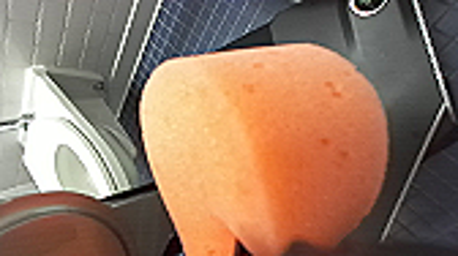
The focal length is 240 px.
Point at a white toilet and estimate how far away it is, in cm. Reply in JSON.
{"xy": [80, 151], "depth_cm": 74.8}
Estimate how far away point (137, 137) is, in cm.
122.1
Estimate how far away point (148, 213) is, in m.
0.225
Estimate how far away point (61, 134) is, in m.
0.786
